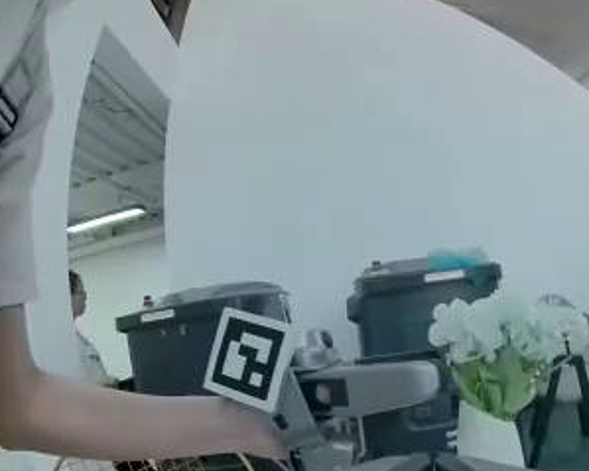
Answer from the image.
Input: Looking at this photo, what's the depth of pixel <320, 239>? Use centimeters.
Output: 177.2
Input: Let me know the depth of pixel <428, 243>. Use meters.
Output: 1.653
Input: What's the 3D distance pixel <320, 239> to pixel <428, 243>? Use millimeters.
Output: 637
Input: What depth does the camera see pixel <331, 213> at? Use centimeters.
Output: 178.3
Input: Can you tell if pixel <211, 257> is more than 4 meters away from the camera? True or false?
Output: False
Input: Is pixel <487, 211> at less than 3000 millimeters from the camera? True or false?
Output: True
